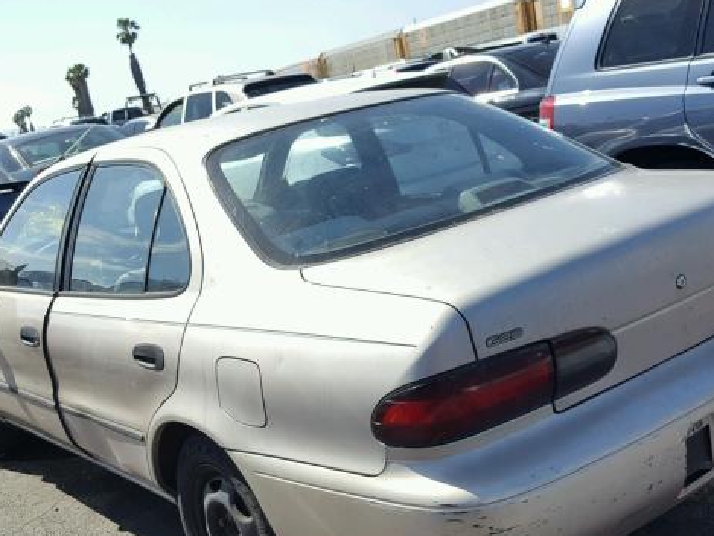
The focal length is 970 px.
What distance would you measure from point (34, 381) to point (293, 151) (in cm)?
158

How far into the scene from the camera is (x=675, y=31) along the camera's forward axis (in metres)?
5.59

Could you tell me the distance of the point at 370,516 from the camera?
2.36 m

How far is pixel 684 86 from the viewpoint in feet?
17.9

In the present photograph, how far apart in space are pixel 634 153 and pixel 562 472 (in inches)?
151

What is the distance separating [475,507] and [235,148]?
1.60 metres

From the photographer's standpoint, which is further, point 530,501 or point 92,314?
point 92,314

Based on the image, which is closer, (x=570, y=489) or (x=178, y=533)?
(x=570, y=489)

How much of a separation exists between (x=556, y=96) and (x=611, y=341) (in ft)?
12.7

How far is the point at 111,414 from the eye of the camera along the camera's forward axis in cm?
345

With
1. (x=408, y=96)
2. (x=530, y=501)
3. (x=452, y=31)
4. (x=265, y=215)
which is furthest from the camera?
(x=452, y=31)

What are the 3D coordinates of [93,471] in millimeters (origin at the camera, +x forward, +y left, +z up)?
(4953, 1333, -1029)

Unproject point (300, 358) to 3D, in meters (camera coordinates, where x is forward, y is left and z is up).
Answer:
(2.50, 0.14, -0.23)

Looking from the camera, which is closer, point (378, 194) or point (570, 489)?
point (570, 489)

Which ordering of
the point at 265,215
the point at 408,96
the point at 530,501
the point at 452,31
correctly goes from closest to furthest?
the point at 530,501
the point at 265,215
the point at 408,96
the point at 452,31

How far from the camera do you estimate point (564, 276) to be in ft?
7.90

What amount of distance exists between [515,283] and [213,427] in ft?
3.30

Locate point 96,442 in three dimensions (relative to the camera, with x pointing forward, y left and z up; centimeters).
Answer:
(370, 98, -66)

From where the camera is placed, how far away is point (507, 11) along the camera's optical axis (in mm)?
27121

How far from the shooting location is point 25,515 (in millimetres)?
4518

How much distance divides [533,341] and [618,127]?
3677 mm

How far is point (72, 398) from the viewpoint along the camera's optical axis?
12.3 ft

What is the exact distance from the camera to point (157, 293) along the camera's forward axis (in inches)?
126
